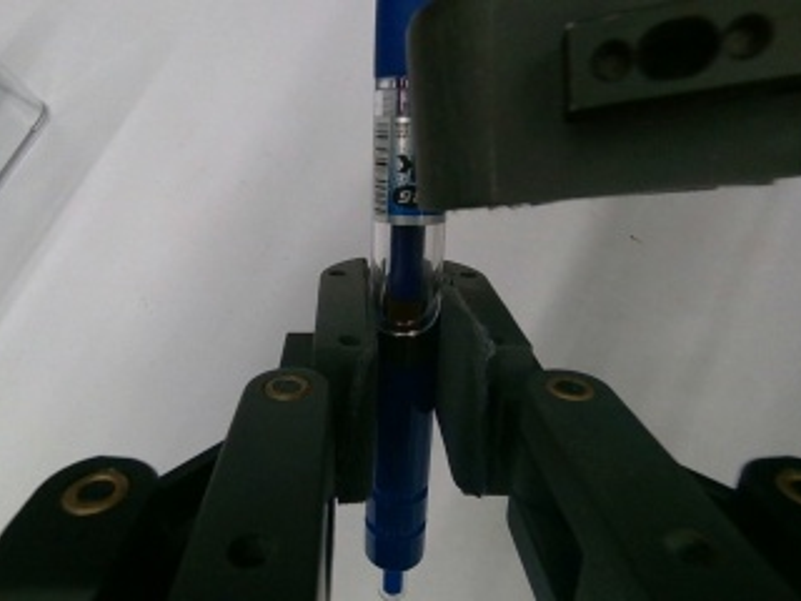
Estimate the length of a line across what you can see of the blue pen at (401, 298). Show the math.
Physical span: about 1.2 cm
Opposite edges: (373, 298), (438, 299)
Apparent span = sqrt((438 - 373)^2 + (299 - 298)^2) = 65 px
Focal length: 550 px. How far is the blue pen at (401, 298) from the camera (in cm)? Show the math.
Depth = focal length * physical span / apparent span = 550 * 1.2 / 65 = 10.2 cm
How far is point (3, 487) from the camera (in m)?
0.209
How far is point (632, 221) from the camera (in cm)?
21.6
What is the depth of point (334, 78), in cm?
23.9
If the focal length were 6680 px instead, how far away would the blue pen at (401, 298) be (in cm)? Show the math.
Depth = focal length * physical span / apparent span = 6680 * 1.2 / 65 = 123.3 cm
